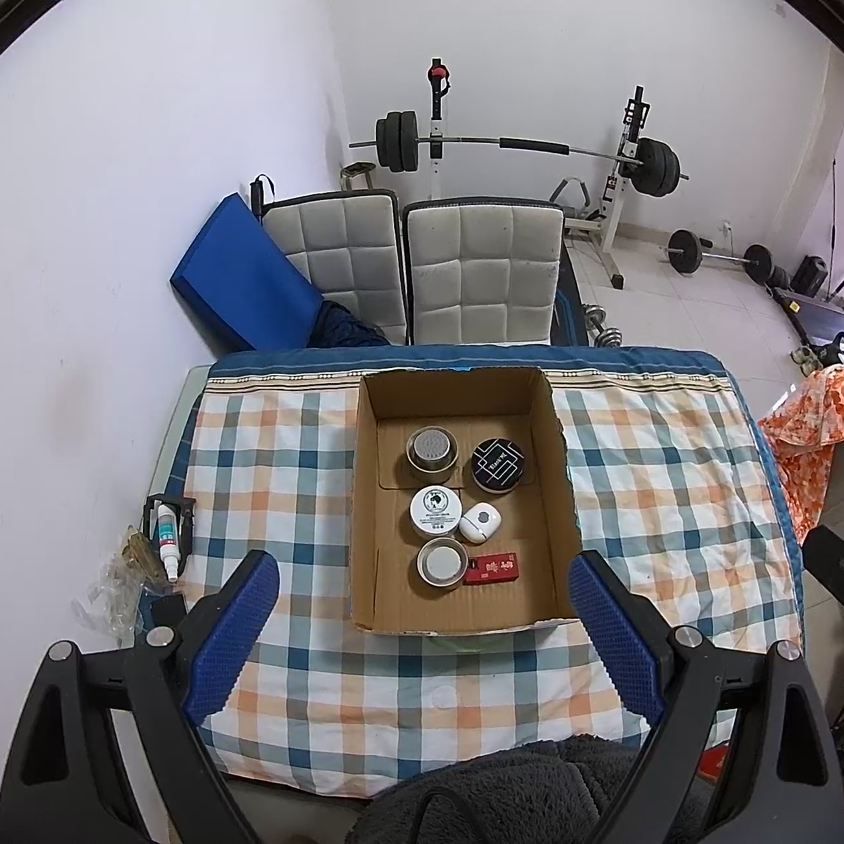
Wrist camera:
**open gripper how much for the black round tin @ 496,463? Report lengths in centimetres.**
8 cm

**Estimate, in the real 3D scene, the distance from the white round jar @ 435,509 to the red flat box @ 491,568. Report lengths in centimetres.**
11 cm

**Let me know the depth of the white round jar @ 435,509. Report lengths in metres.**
0.52 m

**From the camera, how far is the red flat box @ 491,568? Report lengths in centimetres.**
50 cm

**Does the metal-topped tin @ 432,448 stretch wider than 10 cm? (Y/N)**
N

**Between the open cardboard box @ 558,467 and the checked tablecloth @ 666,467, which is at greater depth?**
the checked tablecloth

